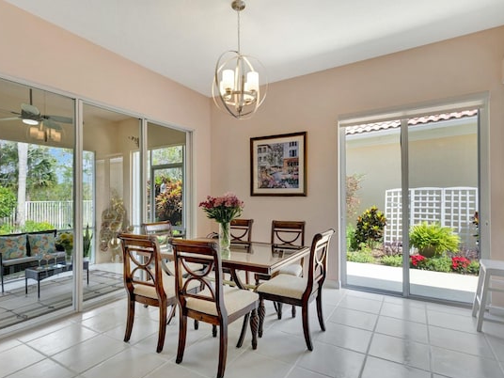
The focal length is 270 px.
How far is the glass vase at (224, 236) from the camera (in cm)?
283.6
